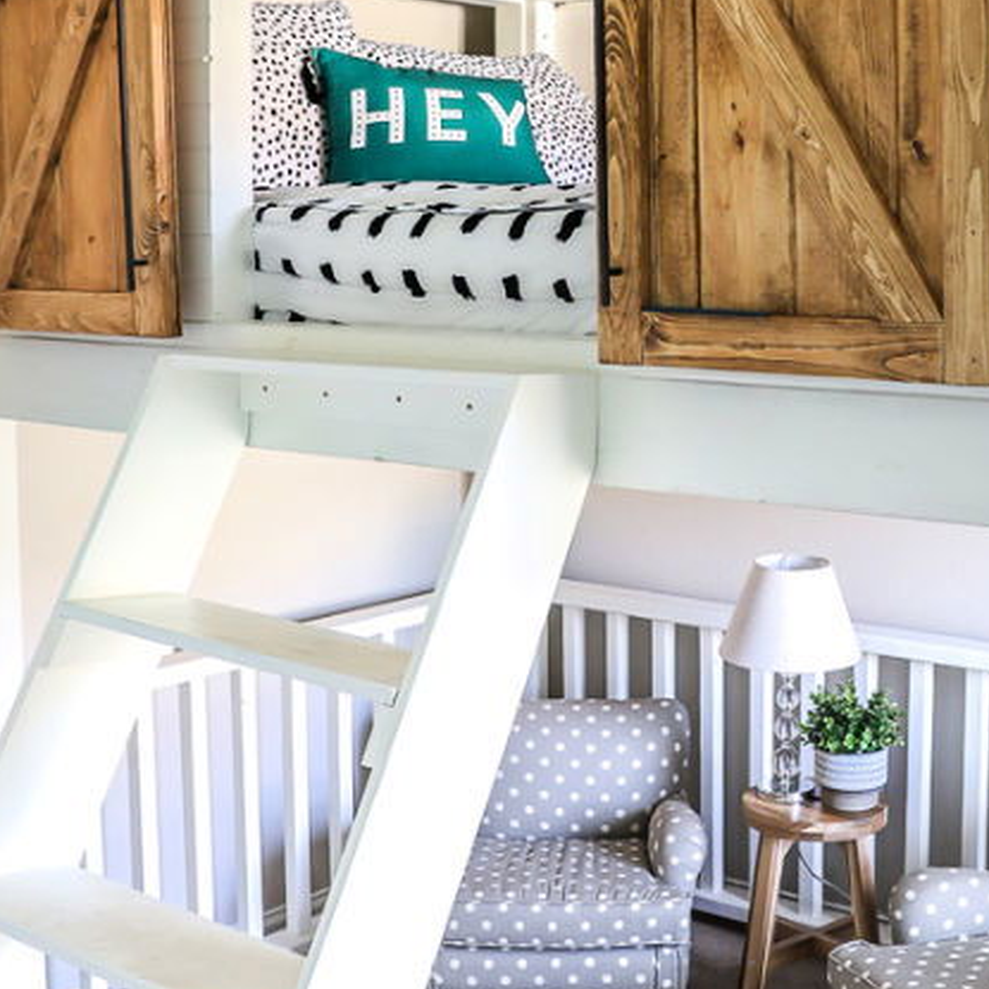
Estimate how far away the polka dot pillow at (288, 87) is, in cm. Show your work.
Opposite edges: (304, 2), (304, 188)
True span ≈ 32.3 cm
Span in pixels = 188 − 2 = 186 px
Focal length ≈ 1710 px
Depth = focal length × true span ÷ span in pixels = 1710 × 32.3 ÷ 186 = 297.0 cm
